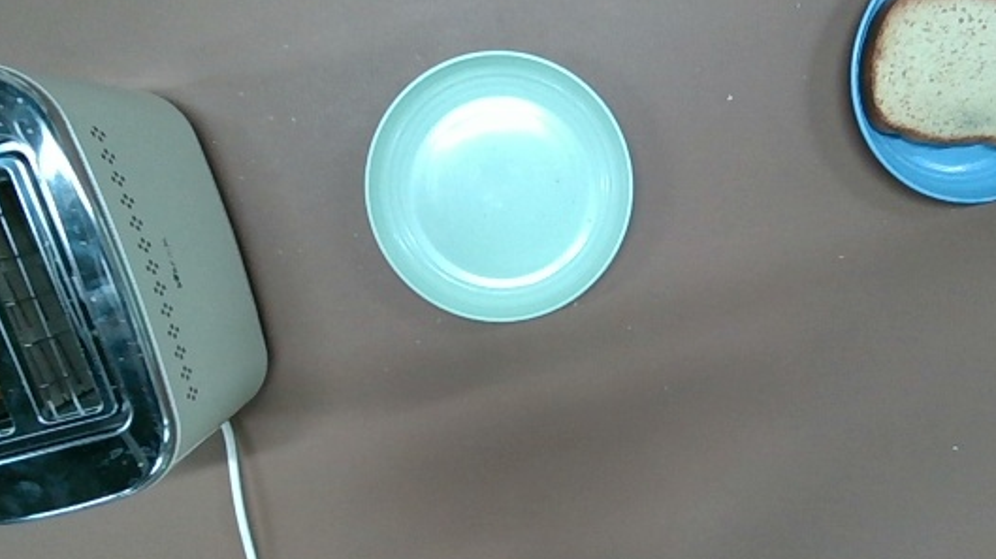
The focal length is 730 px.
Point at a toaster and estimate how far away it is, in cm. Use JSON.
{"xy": [74, 206], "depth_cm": 38.2}
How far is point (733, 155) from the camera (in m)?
0.56
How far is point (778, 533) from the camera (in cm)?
62.6
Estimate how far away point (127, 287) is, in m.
0.40
